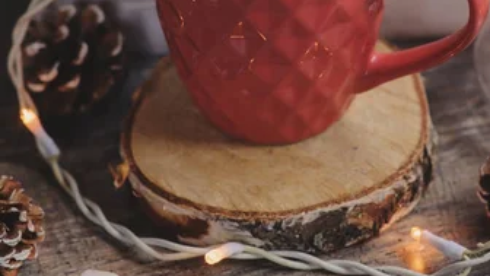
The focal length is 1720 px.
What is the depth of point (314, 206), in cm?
63.5
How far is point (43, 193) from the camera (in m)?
0.669
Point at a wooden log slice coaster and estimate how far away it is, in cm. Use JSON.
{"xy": [279, 175], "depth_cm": 64.8}
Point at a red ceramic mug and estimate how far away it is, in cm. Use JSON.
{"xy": [292, 0], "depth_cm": 61.1}
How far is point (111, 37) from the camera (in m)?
0.701
